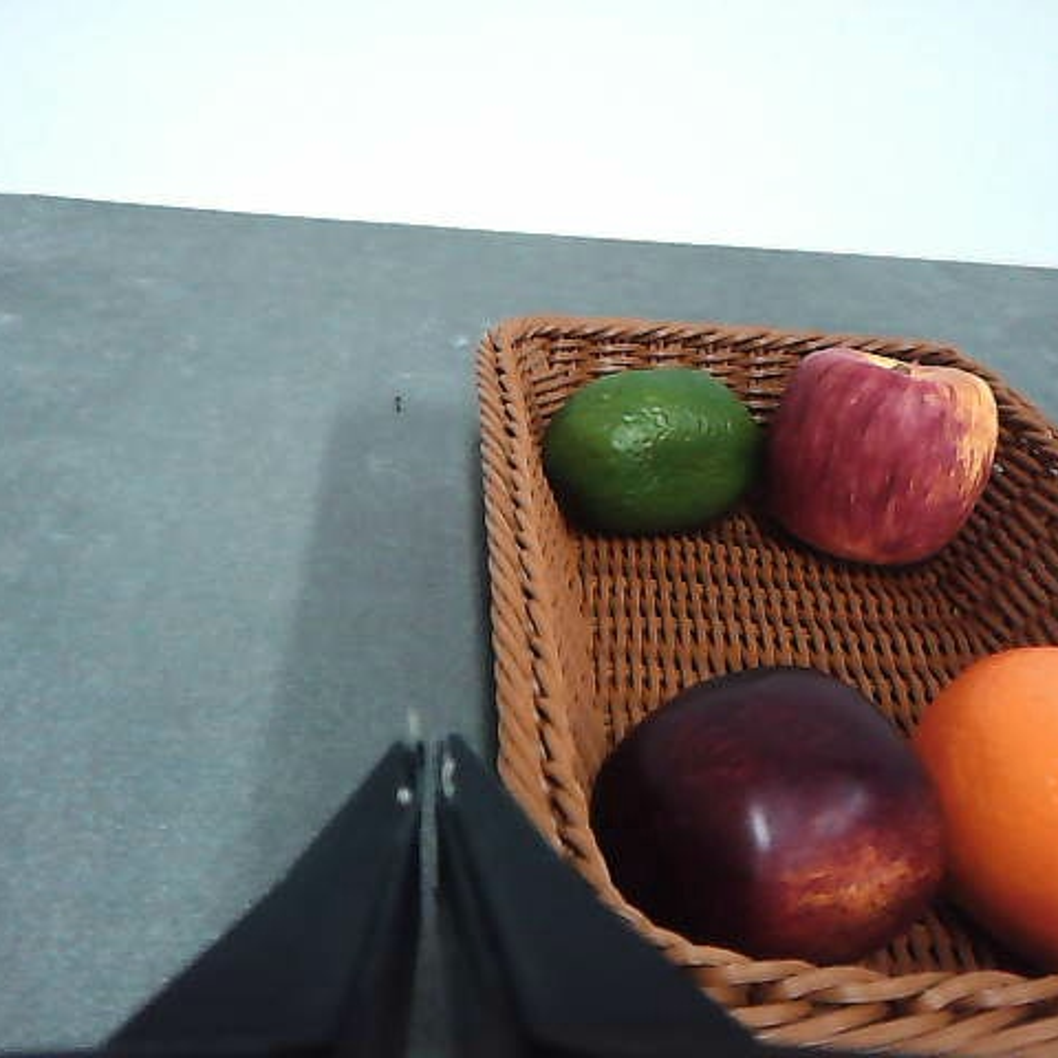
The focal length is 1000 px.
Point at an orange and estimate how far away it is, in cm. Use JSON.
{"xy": [1032, 801], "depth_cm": 20.3}
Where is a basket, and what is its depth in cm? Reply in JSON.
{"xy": [525, 664], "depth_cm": 22.3}
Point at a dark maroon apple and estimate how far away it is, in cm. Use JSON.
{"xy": [768, 810], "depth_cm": 19.0}
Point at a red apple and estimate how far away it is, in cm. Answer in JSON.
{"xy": [878, 452], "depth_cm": 32.0}
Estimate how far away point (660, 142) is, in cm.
69.3
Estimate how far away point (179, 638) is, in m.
0.317
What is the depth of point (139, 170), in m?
0.701
